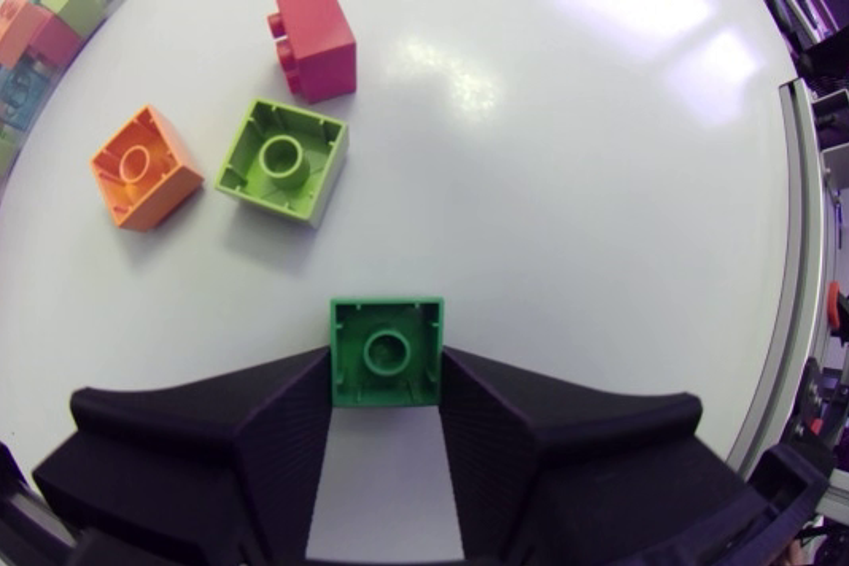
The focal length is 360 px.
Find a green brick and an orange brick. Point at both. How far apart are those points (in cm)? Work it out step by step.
Green brick: pixel (385, 328), depth ≈ 10.1 cm
Orange brick: pixel (148, 177), depth ≈ 10.1 cm
Offset across the image ≈ 9.3 cm
Depth offset = 10.1 − 10.1 = 0.0 cm
Total distance = √(offset across the image² + depth offset²) = √(9.3² + 0.0²) = 9.3 cm
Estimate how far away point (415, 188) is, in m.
0.124
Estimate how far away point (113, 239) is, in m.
0.115
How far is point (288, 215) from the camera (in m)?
0.102
